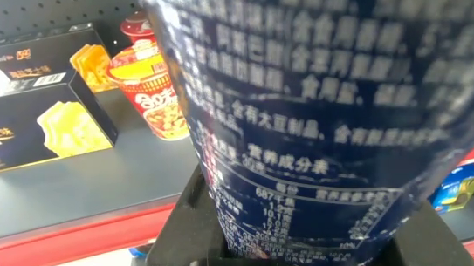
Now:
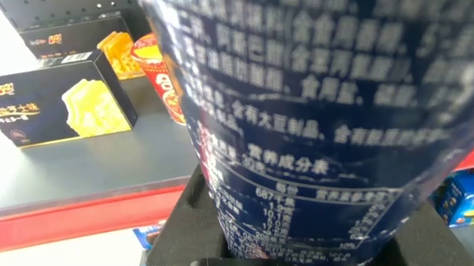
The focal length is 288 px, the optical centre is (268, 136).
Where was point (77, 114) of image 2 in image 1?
[54, 136]
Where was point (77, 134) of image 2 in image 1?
[56, 155]
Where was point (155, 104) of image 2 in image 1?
[136, 121]
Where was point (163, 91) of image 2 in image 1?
[143, 109]
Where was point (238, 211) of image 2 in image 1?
on the gripper
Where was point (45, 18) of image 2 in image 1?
[11, 32]
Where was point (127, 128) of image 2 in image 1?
[109, 146]
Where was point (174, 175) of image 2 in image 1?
[163, 194]
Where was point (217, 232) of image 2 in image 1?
moved
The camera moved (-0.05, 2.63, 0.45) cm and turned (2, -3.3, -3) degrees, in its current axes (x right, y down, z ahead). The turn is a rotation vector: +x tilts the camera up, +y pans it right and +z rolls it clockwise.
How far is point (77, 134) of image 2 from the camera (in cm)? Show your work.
Same point in image 1: (56, 155)
Lens distortion: small
With the camera's turn undone = (56, 155) rotated by (-2, 3.3, 3) degrees = (79, 154)
Disparity in y = 154 - 134 = 20 px
Pixels from centre = 154 - 136 = 18 px
Depth = (focal length * move down - pixels from centre * move ahead) / disparity = (288 * 2.63 - 18 * 0.45) / 20 = (757.44 - 8.1) / 20 = 749.34 / 20 = 37.5 cm
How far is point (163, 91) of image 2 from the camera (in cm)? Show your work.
Same point in image 1: (143, 109)
Lens distortion: small
With the camera's turn undone = (143, 109) rotated by (-2, 3.3, 3) degrees = (164, 114)
Disparity in y = 114 - 91 = 23 px
Pixels from centre = 114 - 136 = -22 px
Depth = (focal length * move down - pixels from centre * move ahead) / disparity = (288 * 2.63 - (-22) * 0.45) / 23 = (757.44 - (-9.9)) / 23 = 767.34 / 23 = 33.4 cm
